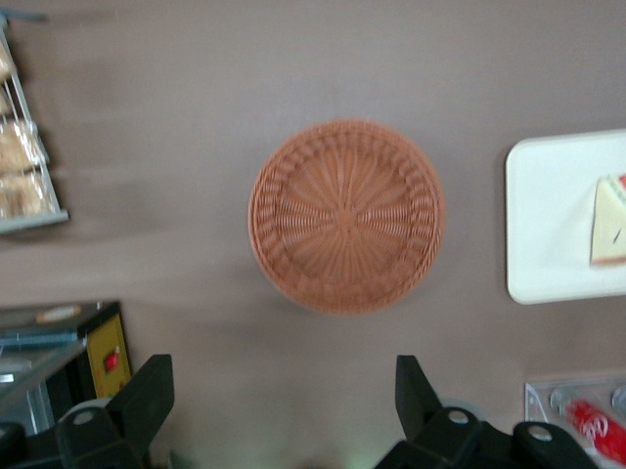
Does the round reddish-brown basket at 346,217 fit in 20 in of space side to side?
yes
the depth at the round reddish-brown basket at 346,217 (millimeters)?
606
